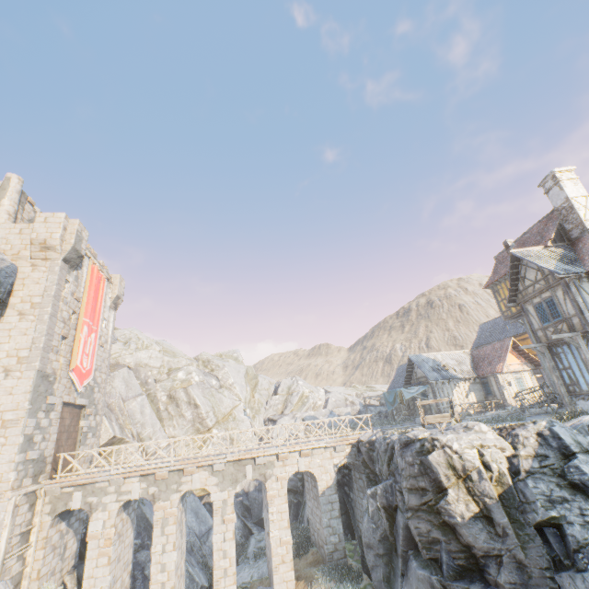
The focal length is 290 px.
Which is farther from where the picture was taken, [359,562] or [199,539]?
[199,539]

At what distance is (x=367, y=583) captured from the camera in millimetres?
14688

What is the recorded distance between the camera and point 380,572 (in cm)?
1363

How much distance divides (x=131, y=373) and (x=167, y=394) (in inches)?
194

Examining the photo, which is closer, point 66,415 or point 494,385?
point 66,415

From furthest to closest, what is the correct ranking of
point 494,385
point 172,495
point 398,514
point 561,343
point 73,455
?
point 494,385 → point 73,455 → point 561,343 → point 172,495 → point 398,514

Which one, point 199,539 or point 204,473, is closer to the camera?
point 204,473

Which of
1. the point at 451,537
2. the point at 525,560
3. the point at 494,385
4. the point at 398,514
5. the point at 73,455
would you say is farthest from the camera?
the point at 494,385

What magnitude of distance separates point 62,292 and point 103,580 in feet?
49.1

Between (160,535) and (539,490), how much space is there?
17.0 m

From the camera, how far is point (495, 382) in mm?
27656

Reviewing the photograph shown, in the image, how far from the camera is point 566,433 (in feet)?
34.2

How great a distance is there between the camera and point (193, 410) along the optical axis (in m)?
32.2

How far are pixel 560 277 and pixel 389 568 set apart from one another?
55.3 feet

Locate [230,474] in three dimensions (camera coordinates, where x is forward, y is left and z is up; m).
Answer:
(16.86, 3.66, -10.30)

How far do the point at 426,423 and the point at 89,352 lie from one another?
2157cm

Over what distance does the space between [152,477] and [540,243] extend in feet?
92.3

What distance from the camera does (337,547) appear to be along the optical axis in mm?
16406

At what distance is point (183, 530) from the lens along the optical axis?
1759 cm

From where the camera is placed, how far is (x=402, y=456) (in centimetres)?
1330

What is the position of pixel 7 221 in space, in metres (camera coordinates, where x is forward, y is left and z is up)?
(19.81, 19.29, 4.92)

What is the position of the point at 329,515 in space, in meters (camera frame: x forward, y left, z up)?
(16.94, -2.04, -12.73)

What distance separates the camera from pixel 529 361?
28.4 meters
